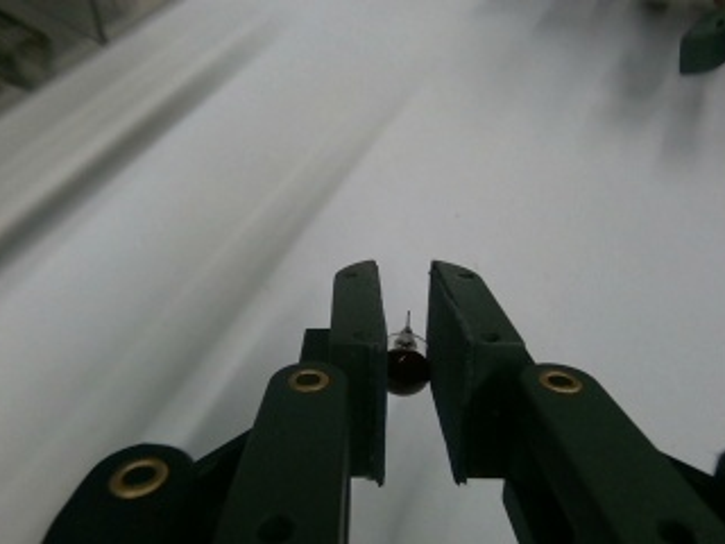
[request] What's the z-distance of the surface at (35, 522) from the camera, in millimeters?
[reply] around 114 millimeters
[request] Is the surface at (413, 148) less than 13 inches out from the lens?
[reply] yes
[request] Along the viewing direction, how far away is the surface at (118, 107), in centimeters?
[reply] around 19.0 centimeters
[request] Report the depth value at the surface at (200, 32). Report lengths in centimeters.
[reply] around 22.1 centimeters
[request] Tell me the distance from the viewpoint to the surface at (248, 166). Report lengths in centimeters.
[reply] around 18.1 centimeters
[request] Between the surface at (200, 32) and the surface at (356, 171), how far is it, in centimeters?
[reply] around 10.6 centimeters
